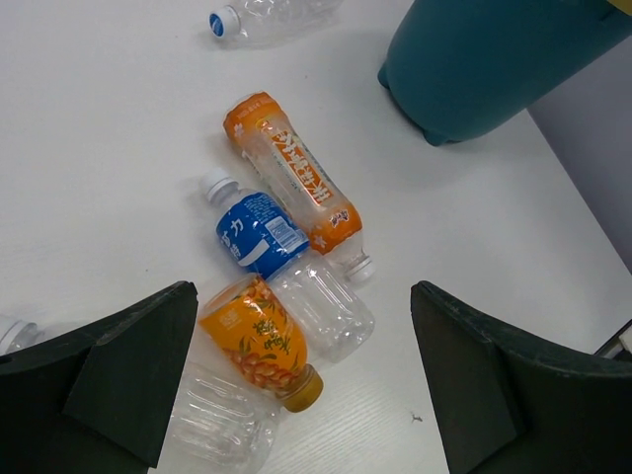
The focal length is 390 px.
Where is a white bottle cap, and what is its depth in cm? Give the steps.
Position in the image: (224, 22)
Opposite edges: (211, 29), (237, 16)
Apparent size = sqrt((237 - 211)^2 + (29 - 16)^2) = 29 px
True size ≈ 3.4 cm
Distance from the camera = focal length * true size / apparent size = 390 * 3.4 / 29 = 45.7 cm
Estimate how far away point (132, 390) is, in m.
0.099
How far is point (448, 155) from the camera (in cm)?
57.7
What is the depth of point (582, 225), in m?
0.655
